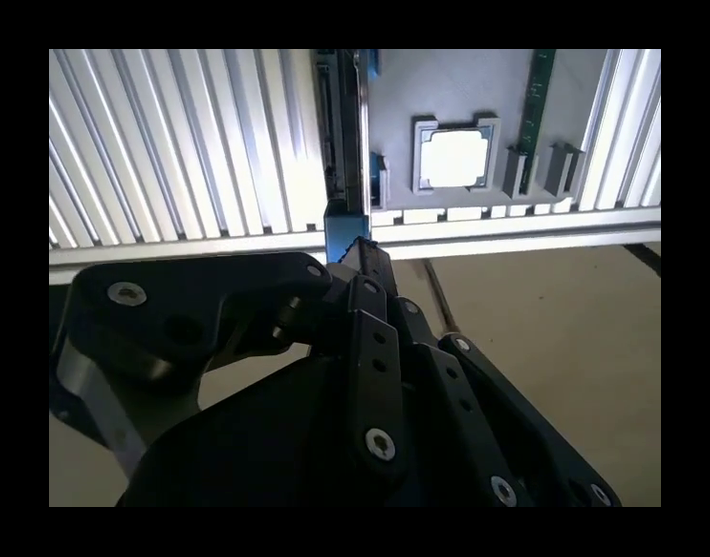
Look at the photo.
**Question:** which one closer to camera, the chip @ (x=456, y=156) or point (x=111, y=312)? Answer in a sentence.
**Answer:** That would be point (x=111, y=312).

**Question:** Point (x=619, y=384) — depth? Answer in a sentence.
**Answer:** The camera is 151.6 cm from point (x=619, y=384).

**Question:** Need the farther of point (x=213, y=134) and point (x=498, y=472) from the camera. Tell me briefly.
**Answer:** Point (x=213, y=134), by depth.

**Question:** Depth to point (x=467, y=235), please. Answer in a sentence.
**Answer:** The depth is 35.3 cm.

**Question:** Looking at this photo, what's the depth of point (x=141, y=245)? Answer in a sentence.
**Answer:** That's 35.5 cm.

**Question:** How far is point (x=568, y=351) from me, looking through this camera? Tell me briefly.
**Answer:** Approximately 145.2 cm.

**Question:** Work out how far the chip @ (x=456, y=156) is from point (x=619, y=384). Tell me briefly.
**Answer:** Best guess: 167.1 cm.

